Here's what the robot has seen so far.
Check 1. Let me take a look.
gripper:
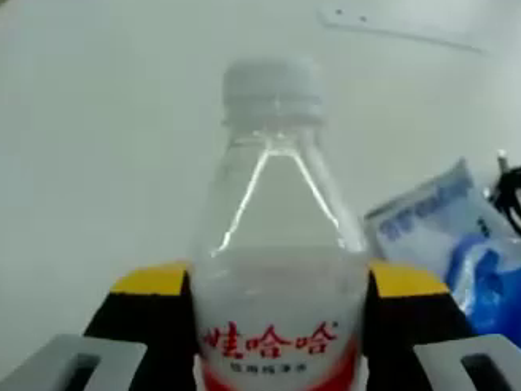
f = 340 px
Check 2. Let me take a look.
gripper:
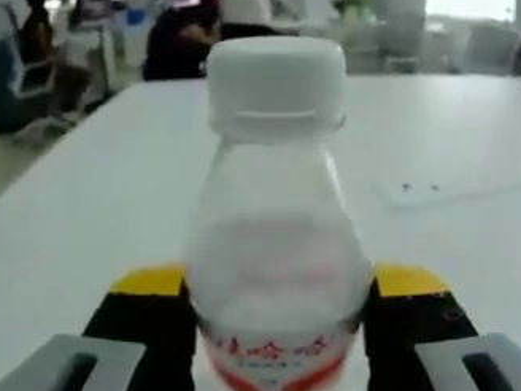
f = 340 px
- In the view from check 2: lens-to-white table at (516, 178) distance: 327 millimeters
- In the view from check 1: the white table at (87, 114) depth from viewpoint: 236 millimeters
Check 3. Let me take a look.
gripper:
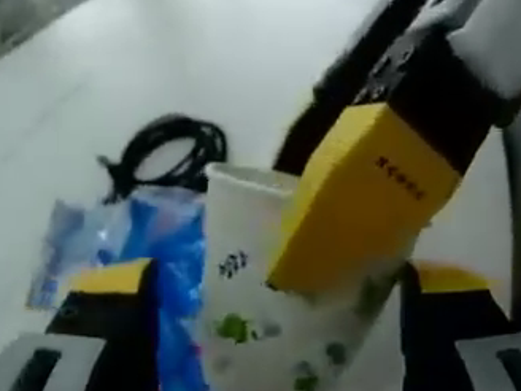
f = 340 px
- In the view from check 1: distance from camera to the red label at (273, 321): 81 millimeters
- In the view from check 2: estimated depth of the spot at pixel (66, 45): 2641 millimeters
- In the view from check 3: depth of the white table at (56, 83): 492 millimeters
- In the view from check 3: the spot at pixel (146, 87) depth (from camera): 403 millimeters
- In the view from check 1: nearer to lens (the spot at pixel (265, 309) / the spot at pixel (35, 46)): The spot at pixel (265, 309)
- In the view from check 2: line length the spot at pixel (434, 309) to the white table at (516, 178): 368 millimeters
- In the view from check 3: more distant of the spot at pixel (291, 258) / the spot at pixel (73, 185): The spot at pixel (73, 185)
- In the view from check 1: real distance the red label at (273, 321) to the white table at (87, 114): 227 millimeters
